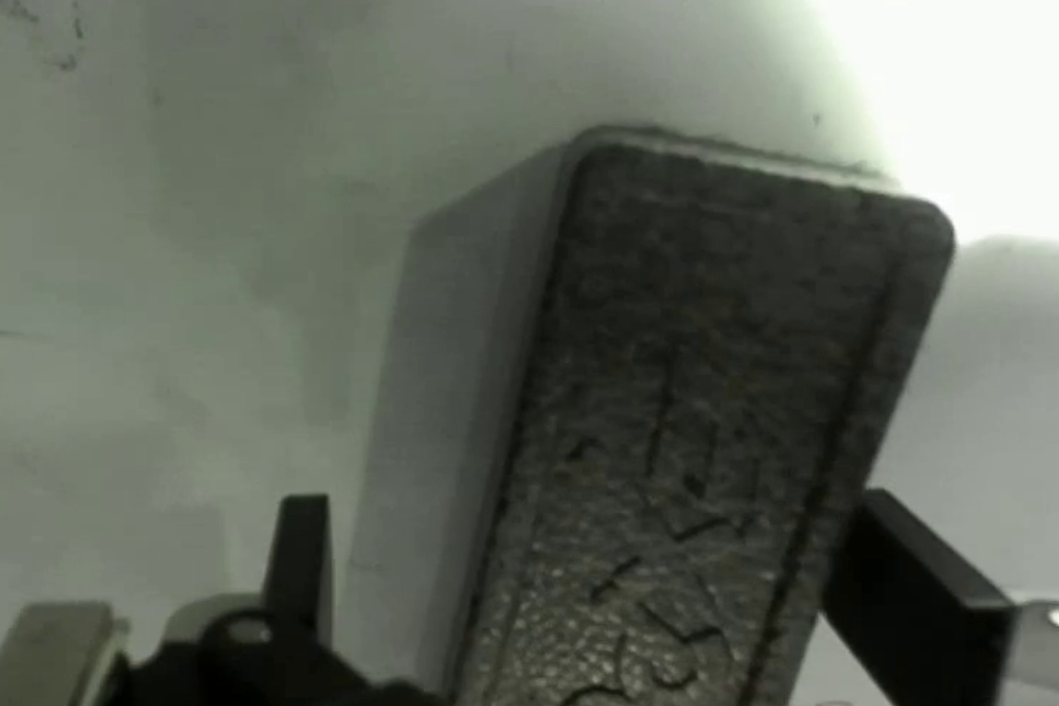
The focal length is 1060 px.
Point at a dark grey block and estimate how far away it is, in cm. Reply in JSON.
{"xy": [703, 389], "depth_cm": 14.8}
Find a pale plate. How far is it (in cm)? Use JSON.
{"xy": [54, 247], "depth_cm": 18.6}
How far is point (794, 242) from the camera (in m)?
0.14
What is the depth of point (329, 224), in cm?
17.6
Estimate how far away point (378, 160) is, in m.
0.17
